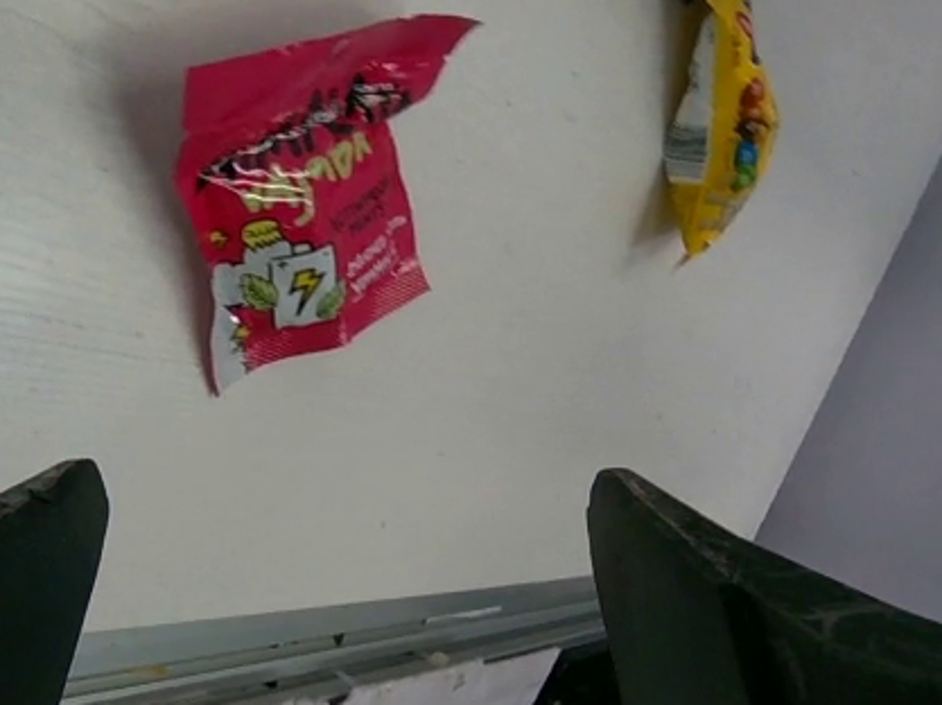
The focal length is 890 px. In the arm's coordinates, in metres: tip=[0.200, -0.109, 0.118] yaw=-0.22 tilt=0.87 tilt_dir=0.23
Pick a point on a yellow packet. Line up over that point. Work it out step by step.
Yellow packet: pixel (724, 127)
Where the gripper would land: (40, 299)
Offset right in the image: about 0.284 m
Offset up in the image: about -0.008 m, ignoring height (the point only appears above the landing spot because of the viewpoint)
Image right, in the arm's axes = (cos(yaw), sin(yaw)) = (cos(-0.22), sin(-0.22)) = (0.976, -0.218)
Image up, in the arm's axes = (-sin(yaw), cos(yaw)) = (0.218, 0.976)
Move = offset right * image right + offset up * image up = 0.284 * (0.976, -0.218) + (-0.008) * (0.218, 0.976) = (0.275, -0.070) m
New position = tip + move = (0.200, -0.109) + (0.275, -0.070) = (0.475, -0.179) m
Distance to move = sqrt(0.275^2 + (-0.070)^2) = 0.284 m
Lined up before the move (within 0.02 m)? 0.284 >= 0.02, so no
